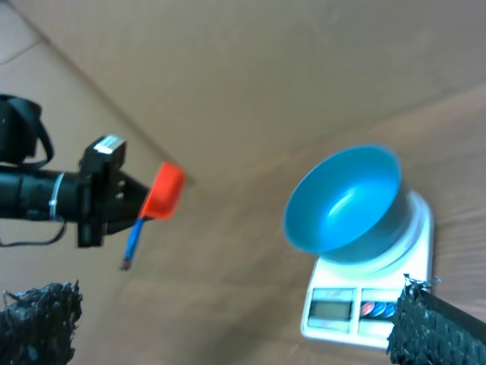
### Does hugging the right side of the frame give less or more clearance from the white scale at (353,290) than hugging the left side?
less

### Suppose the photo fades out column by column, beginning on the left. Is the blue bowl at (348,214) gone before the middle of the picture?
no

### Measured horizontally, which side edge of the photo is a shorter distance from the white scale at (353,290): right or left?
right

